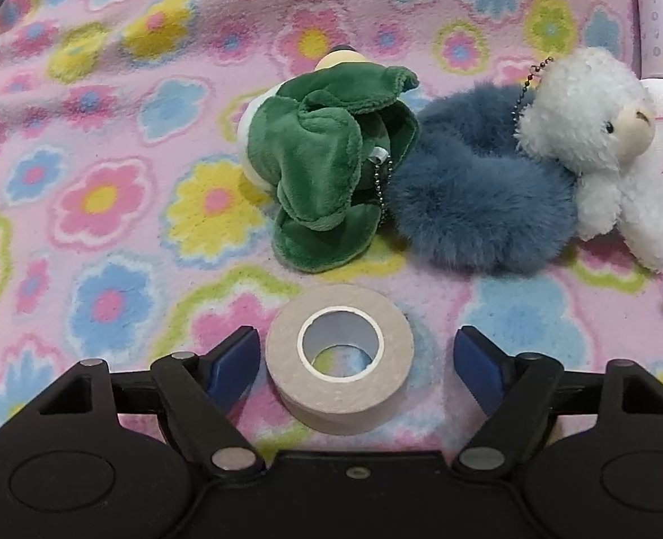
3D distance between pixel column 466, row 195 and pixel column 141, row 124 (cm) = 20.3
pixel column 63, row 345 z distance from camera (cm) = 15.4
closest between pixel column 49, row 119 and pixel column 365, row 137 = pixel column 365, row 137
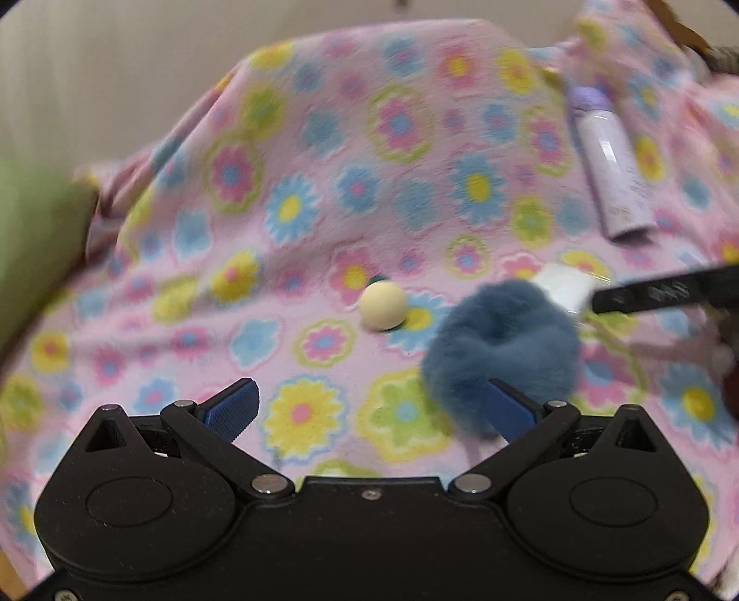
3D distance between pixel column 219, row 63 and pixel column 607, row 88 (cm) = 48.2
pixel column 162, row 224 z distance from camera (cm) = 33.2
